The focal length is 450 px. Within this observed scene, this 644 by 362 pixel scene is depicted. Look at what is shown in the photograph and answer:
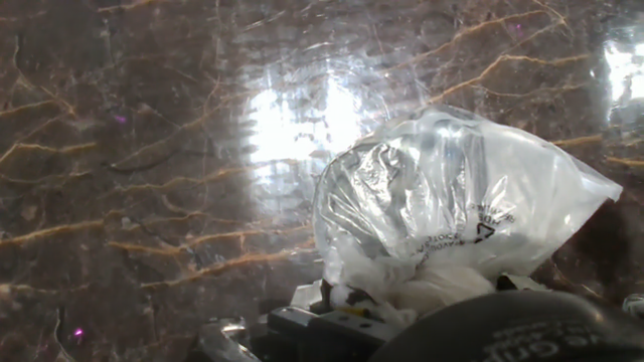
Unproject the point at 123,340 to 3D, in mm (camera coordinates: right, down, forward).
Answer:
(-107, 82, 239)

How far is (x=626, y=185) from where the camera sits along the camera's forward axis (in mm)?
227

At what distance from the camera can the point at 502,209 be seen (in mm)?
188

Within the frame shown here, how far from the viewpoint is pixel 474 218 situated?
0.189 metres

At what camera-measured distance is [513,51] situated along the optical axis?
9.13 inches

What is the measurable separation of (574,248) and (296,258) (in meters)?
0.139

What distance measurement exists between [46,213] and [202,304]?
9.6 centimetres

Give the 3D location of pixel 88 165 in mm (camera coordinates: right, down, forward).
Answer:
(-127, -10, 242)

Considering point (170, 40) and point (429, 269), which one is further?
point (170, 40)

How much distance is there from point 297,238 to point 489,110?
0.118 m

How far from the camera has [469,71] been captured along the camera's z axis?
0.764 feet

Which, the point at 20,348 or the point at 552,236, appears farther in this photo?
the point at 20,348

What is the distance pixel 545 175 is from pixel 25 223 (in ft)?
0.851

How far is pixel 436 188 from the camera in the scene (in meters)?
0.194

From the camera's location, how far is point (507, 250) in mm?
190

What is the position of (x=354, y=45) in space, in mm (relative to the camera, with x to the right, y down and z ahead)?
(14, -72, 237)

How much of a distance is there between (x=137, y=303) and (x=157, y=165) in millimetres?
73

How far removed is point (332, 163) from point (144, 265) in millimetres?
115

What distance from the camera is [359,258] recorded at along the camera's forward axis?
180 millimetres

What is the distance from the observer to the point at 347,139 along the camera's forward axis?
9.28 inches
